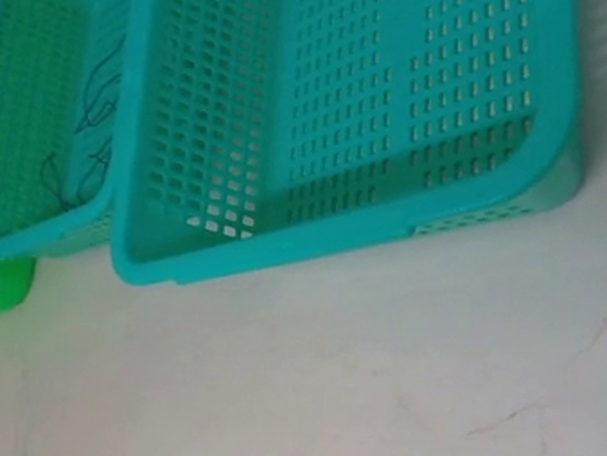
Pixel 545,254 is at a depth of 35.4 centimeters.
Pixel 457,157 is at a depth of 39.8 centimeters.
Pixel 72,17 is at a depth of 71.6 centimeters.
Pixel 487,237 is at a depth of 37.6 centimeters.
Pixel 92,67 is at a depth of 70.2 centimeters.
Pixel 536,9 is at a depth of 27.3 centimeters.
